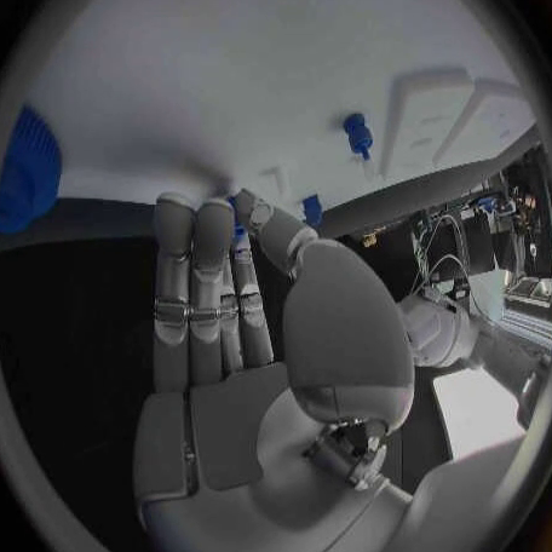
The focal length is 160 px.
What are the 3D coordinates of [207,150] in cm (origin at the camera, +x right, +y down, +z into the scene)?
(-3.7, -5.5, 7.5)

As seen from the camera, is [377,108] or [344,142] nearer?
[377,108]

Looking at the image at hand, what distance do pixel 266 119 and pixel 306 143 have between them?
3.4 centimetres

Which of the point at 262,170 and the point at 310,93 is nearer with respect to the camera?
the point at 310,93

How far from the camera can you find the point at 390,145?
8.9cm

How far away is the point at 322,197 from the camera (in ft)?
0.606

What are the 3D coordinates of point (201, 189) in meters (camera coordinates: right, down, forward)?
(-0.055, -0.051, 0.106)

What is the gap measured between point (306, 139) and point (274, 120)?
0.028 meters

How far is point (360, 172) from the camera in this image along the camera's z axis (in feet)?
0.451

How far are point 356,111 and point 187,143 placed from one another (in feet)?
0.303

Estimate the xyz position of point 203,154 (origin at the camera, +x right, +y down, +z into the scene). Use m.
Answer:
(-0.040, -0.054, 0.076)

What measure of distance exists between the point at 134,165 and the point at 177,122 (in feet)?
0.109

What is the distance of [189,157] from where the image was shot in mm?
74

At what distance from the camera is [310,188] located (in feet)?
0.504

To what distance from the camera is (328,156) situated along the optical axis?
10.7cm

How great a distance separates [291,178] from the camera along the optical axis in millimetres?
128

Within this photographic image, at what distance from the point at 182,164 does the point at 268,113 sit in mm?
53

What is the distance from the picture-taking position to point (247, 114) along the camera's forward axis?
6.1cm

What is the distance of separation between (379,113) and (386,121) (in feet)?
0.038

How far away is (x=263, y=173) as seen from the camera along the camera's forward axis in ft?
0.367
